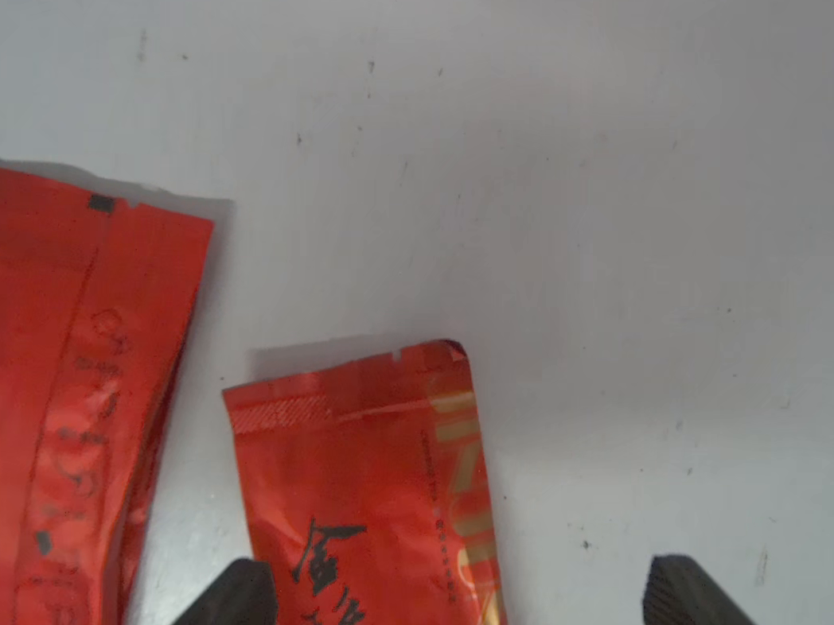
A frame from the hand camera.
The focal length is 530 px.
Operator: Point to a tea bag, then give the depth in inches.
Robot: (x=368, y=541), 4.8 in
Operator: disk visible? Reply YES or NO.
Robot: NO.
